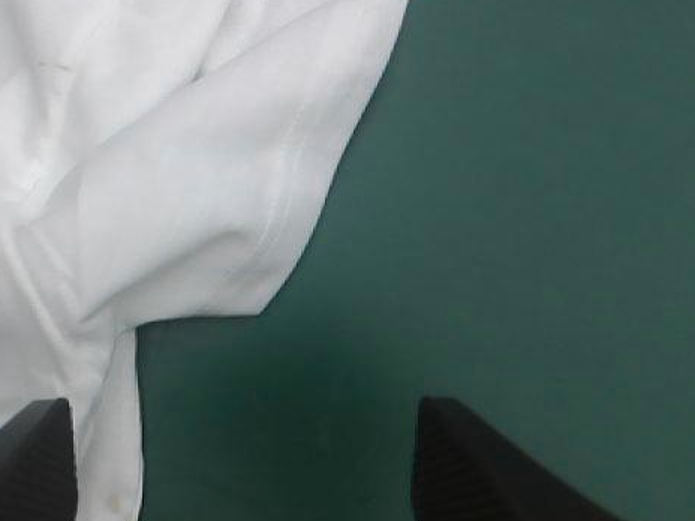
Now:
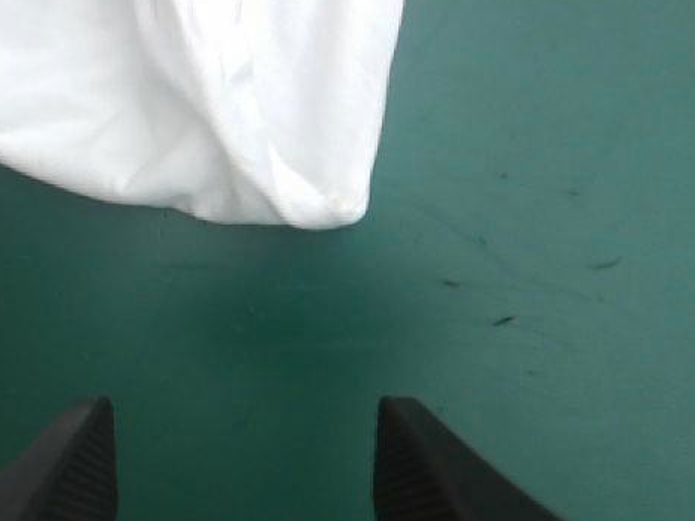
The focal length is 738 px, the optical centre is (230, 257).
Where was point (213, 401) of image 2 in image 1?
out of view
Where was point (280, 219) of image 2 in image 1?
out of view
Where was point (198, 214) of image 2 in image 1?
out of view
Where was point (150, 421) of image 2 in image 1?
out of view
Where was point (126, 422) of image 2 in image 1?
out of view
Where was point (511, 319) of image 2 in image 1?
out of view
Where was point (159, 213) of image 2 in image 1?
out of view
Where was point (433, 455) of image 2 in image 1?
on the gripper
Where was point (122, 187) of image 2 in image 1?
out of view
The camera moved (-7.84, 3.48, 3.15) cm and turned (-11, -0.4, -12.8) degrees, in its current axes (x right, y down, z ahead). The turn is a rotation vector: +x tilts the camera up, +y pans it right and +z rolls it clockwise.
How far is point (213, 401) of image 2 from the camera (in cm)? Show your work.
Same point in image 1: out of view, so can't triangulate
Depth: about 23.7 cm
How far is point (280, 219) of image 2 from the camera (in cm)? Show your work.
Same point in image 1: out of view, so can't triangulate
Depth: about 20.8 cm
